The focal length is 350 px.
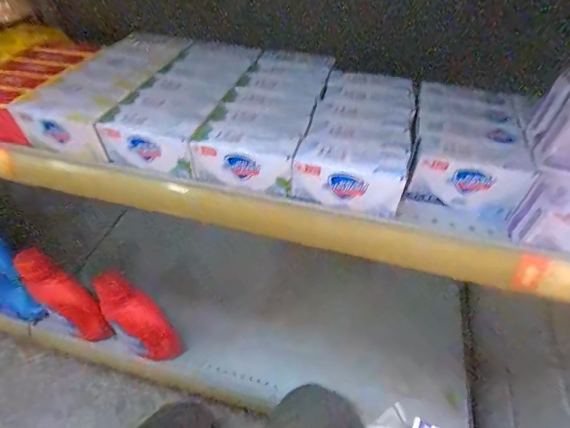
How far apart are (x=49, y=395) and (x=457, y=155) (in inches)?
37.60

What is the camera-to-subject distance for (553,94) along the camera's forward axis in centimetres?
29.9

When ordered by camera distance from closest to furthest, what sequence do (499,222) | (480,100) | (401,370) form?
(499,222)
(480,100)
(401,370)

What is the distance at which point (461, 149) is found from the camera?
31.7 centimetres

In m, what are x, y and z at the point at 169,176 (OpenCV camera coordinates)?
(-0.116, -0.038, 0.350)

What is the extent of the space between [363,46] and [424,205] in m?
0.205

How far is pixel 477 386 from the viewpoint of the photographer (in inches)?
28.29

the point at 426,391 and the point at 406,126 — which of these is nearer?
the point at 406,126

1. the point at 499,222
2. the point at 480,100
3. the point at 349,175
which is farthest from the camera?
the point at 480,100

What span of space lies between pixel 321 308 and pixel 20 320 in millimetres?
664

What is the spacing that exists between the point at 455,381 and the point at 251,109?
27.86 inches

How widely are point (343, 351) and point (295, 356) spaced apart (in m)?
0.111

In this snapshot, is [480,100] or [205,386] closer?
[480,100]

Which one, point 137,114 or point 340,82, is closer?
point 137,114

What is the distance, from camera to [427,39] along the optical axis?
0.398 metres

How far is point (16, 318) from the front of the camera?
2.512 ft

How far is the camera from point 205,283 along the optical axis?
0.759m

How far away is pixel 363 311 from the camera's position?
79.4 centimetres

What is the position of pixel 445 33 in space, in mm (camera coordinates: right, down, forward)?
(181, -203, 395)

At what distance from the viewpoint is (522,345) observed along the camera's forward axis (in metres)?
0.699

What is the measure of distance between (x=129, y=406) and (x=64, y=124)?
2.305ft

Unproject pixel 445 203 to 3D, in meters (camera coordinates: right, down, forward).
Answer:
(0.155, -0.010, 0.338)

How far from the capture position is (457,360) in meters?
0.739
